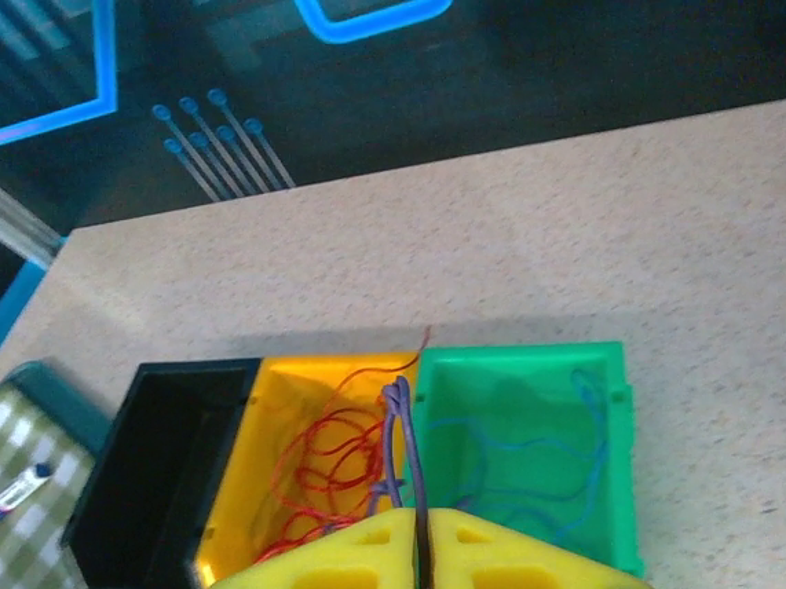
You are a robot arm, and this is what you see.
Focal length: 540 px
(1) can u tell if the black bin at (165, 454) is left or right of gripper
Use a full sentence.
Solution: For alignment with the black bin at (165, 454), the direction of travel is left.
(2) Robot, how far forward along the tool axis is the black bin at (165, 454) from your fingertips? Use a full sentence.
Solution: Counting only the direction the gripper points, the black bin at (165, 454) is ahead of the jaw tips by 280 mm.
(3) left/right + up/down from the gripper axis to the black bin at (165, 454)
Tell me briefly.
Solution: It's 206 mm left and 208 mm down.
